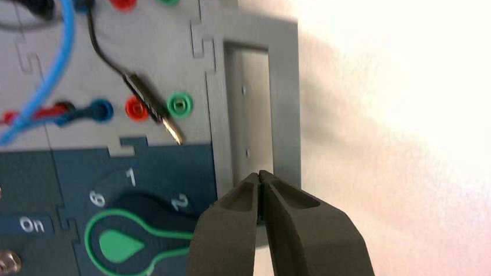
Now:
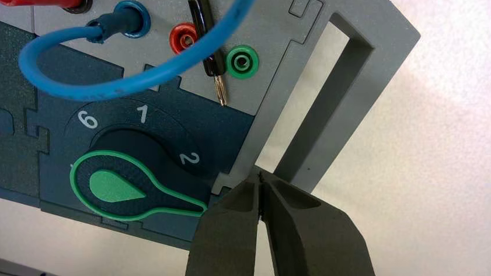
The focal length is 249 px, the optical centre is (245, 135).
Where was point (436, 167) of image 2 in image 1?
out of view
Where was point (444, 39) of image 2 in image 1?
[434, 237]
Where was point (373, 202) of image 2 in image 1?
out of view
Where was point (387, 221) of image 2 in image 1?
out of view
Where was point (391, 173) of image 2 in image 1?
out of view
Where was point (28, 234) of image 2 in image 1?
out of view
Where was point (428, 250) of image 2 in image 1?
out of view
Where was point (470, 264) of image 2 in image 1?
out of view
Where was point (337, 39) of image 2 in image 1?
hidden
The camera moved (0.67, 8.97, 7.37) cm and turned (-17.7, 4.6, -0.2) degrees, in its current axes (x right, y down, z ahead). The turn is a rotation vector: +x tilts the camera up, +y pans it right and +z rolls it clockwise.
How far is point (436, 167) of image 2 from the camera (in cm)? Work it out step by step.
In image 1: out of view, so can't triangulate
Depth ≈ 23.6 cm
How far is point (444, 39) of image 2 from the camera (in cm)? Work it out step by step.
In image 1: (434, 237)
Lens distortion: small
Corrected for the turn = (434, 237) rotated by (17.7, -4.6, 0.2) degrees = (392, 152)
Disparity in y = 152 - 39 = 113 px
Pixels from centre = 152 - 135 = 17 px
Depth = (focal length · move down - pixels from centre · move ahead) / disparity = (249 · 8.97 - 17 · 7.37) / 113 = (2233.53 - 125.29) / 113 = 2108.24 / 113 = 18.7 cm
